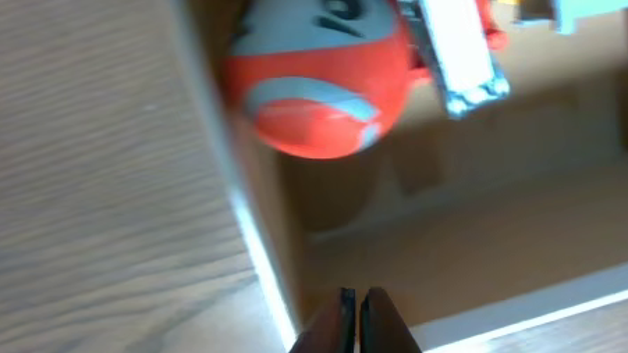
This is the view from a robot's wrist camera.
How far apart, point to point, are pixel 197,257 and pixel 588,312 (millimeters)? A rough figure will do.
223
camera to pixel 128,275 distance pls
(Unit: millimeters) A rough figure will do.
243
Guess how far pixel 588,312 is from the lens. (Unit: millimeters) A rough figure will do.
255
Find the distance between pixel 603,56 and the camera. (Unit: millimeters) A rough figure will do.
211
